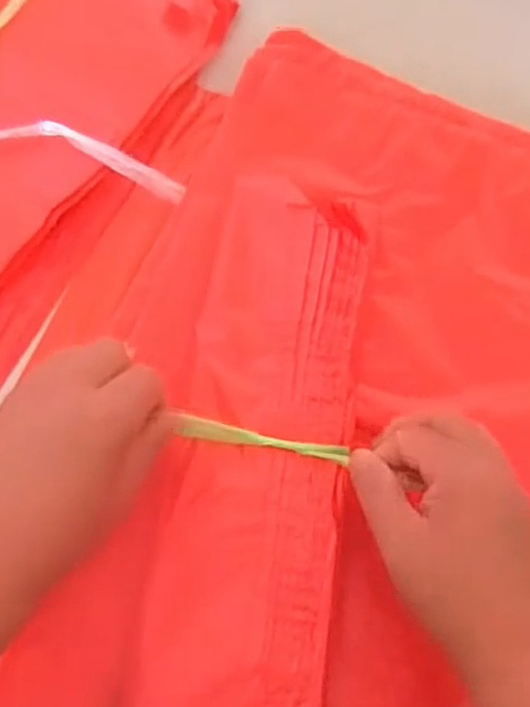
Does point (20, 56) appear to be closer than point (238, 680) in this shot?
No

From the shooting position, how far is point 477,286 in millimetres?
506

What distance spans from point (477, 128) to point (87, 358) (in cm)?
33.8

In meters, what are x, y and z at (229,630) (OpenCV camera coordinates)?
(-0.019, 0.151, 0.390)

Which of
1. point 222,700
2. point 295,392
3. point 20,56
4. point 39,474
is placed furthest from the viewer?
point 20,56

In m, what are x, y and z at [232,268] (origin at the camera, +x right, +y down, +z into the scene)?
(-0.021, -0.053, 0.454)

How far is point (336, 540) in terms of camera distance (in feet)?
1.352

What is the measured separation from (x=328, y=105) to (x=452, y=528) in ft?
1.015

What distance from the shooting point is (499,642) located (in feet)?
1.094

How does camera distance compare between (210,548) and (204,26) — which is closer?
(210,548)

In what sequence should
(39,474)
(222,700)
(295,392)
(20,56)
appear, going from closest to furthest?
(39,474) → (222,700) → (295,392) → (20,56)

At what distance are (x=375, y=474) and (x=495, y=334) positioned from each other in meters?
0.172

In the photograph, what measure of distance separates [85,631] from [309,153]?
342mm

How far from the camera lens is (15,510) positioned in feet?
1.048

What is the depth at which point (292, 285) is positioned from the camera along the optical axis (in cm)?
44.3

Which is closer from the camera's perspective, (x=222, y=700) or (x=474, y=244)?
(x=222, y=700)

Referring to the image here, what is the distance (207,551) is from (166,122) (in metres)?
0.298

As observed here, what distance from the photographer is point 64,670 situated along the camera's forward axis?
0.403 meters

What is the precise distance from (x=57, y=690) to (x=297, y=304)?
0.856 ft

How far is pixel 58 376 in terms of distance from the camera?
0.347m

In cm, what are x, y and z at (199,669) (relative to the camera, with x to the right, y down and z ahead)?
(-3.5, 17.0, 38.5)

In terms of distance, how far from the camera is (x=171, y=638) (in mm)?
393

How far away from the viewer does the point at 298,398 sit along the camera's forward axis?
1.399 feet
